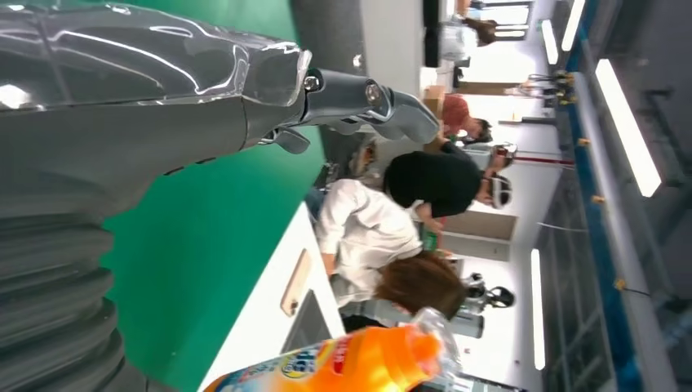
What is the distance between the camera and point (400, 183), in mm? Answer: Roughly 2032 millimeters from the viewpoint.
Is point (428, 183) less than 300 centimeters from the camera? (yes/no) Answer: Yes
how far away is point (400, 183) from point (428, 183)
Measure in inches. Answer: approx 6.6 inches
